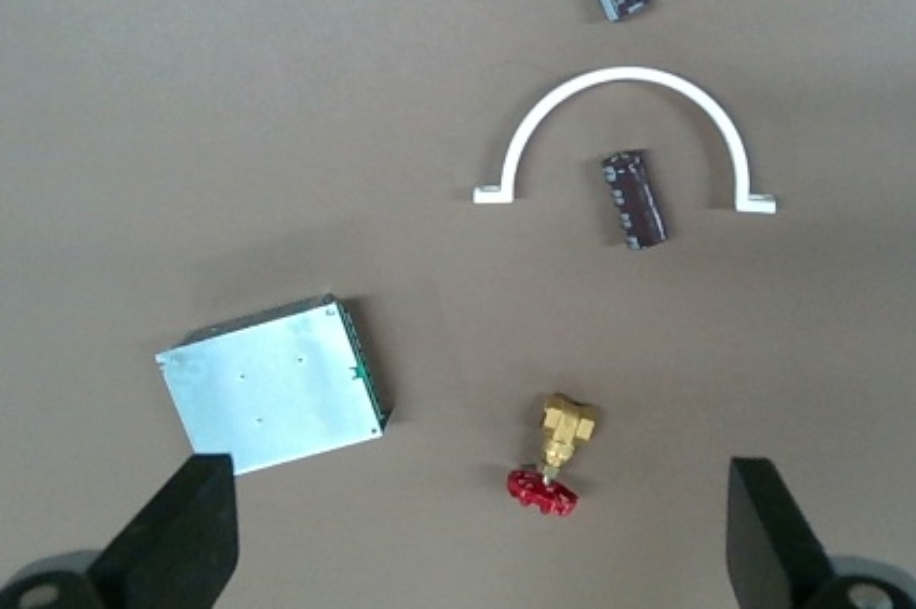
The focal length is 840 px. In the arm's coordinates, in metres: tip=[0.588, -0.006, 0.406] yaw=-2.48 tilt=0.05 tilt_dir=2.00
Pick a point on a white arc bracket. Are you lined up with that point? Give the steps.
White arc bracket: at (491, 193)
Spot straight below the gripper: (526, 193)
Offset right in the picture ≈ -0.023 m
Offset up in the picture ≈ 0.004 m
Picture right, in the arm's axes = (cos(yaw), sin(yaw)) = (cos(-2.48), sin(-2.48)) = (-0.789, -0.614)
Picture up, in the arm's axes = (-sin(yaw), cos(yaw)) = (0.614, -0.789)
Move = offset right × picture right + offset up × picture up = -0.023 × (-0.789, -0.614) + 0.004 × (0.614, -0.789) = (0.021, 0.011) m
Goal = tip + move = (0.588, -0.006) + (0.021, 0.011) = (0.609, 0.005) m
Length of the move = √(0.021² + 0.011²) = 0.024 m
Lined up (within 0.02 m)? 0.024 ≥ 0.02, so no
